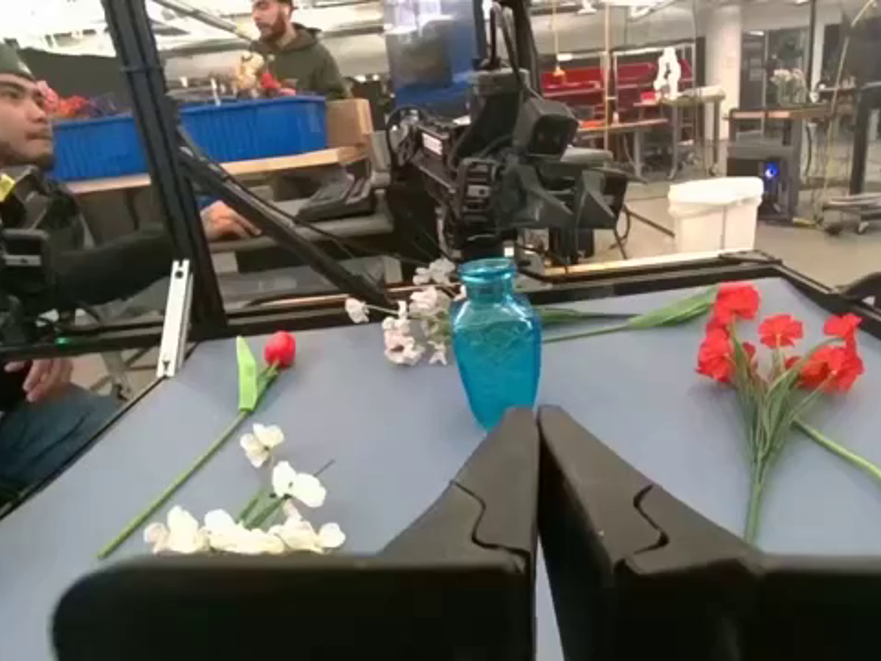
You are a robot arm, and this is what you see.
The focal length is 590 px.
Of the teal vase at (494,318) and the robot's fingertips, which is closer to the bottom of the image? the robot's fingertips
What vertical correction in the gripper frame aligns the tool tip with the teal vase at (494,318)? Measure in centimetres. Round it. 9 cm down
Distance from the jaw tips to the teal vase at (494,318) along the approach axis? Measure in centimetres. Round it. 32 cm
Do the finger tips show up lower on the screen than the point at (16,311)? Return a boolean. true
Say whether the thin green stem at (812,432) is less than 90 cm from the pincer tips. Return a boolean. true
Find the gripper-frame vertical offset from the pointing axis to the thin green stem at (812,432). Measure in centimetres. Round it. 15 cm down
